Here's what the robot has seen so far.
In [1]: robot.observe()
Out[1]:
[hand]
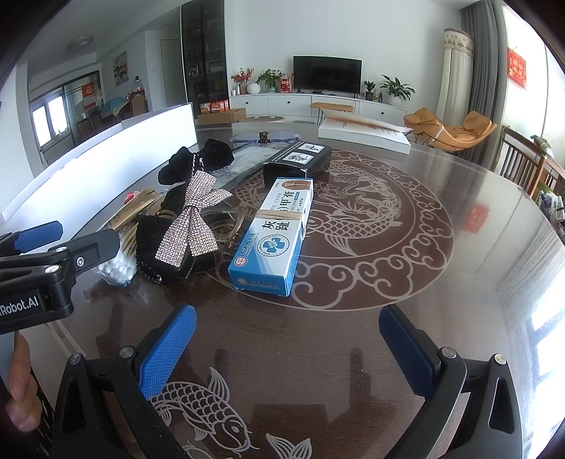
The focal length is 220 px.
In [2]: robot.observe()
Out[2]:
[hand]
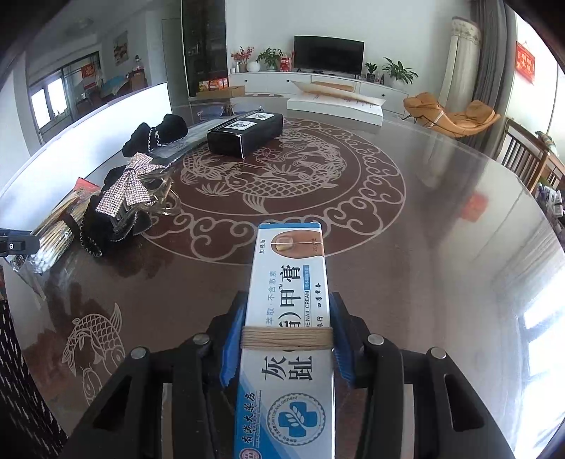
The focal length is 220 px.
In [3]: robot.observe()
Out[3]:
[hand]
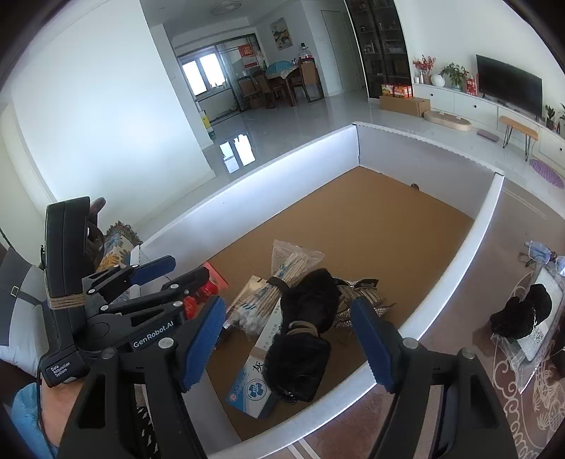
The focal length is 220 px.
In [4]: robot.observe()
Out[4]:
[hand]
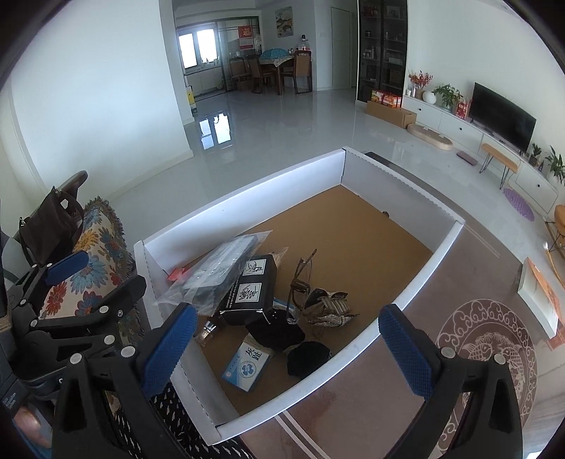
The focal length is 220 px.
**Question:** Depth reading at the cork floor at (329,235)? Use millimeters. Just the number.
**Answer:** 418

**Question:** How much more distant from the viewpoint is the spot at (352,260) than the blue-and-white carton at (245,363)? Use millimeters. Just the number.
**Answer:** 128

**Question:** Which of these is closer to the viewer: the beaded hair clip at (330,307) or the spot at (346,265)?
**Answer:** beaded hair clip at (330,307)

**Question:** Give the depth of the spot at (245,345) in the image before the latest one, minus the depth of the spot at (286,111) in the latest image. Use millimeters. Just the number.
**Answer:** -2378

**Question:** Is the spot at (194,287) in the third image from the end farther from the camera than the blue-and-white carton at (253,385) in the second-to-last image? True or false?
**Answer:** False.

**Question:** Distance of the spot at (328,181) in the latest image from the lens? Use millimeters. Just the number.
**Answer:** 491

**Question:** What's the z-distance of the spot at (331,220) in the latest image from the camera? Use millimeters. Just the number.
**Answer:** 444

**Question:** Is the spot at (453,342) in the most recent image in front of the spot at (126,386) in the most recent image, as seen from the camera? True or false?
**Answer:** False.

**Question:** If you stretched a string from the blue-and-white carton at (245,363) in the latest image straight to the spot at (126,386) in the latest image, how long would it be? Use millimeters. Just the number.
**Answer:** 238

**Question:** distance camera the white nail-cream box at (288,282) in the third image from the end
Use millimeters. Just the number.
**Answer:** 111

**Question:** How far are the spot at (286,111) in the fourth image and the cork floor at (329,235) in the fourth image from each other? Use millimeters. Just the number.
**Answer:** 2840

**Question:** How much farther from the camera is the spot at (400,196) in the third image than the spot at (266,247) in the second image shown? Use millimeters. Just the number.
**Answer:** 215

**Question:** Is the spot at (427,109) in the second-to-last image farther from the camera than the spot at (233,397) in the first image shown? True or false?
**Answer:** True.

